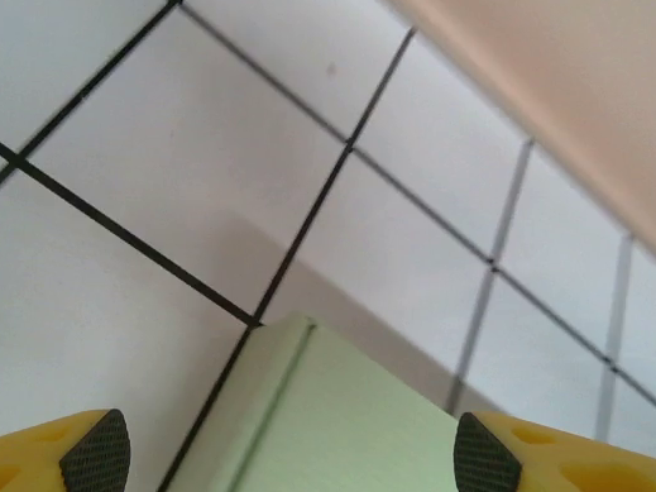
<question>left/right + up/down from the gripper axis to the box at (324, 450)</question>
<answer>Right by 10 mm, down by 43 mm</answer>
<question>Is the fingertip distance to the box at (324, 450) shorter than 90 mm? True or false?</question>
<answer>True</answer>
